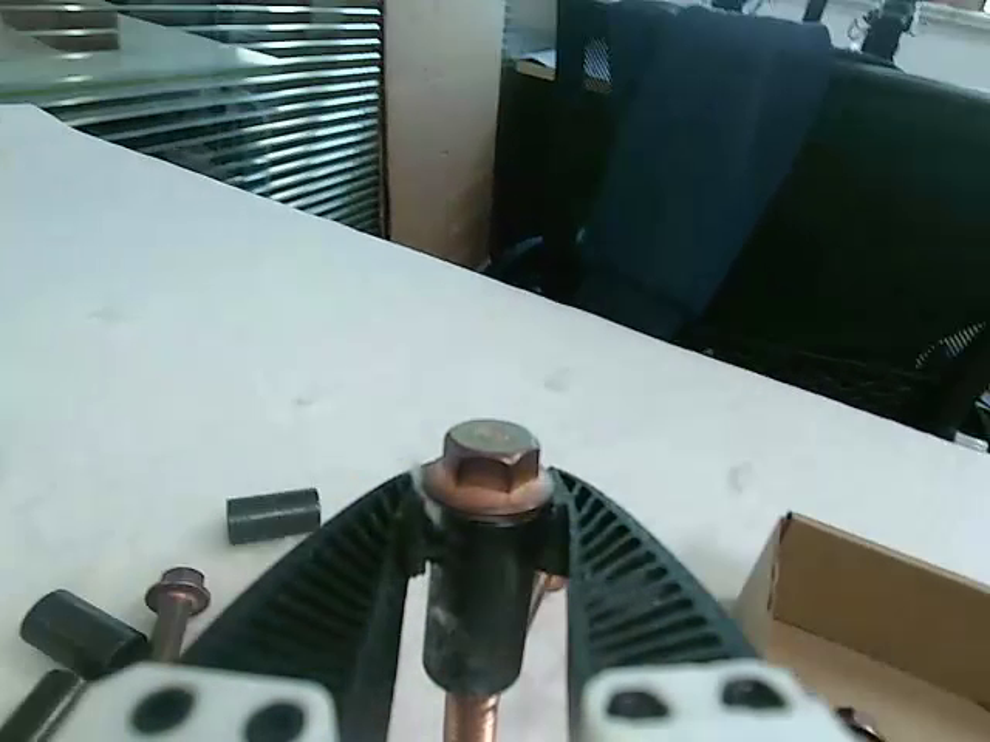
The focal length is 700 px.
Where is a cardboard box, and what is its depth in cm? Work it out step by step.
Position in the image: (882, 629)
Edges: (849, 706), (907, 557)
Size in the image = √((907 − 849)² + (706 − 557)²) = 160 px
Real size ≈ 6.0 cm
Distance = focal length × real size / size in the image = 700 × 6.0 / 160 = 26.2 cm
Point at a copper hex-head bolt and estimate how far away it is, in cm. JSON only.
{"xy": [489, 475], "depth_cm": 11.5}
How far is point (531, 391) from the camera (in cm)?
40.5
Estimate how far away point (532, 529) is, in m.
0.117
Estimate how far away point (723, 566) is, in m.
0.312
